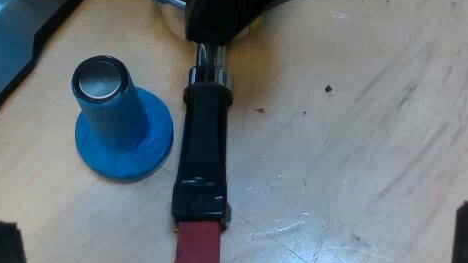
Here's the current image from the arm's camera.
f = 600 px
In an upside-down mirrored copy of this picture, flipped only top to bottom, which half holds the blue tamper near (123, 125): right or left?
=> left
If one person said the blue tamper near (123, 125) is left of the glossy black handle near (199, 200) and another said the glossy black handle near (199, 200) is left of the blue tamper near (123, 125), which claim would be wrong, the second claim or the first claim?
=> the second claim
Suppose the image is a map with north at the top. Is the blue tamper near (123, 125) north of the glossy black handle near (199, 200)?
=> yes
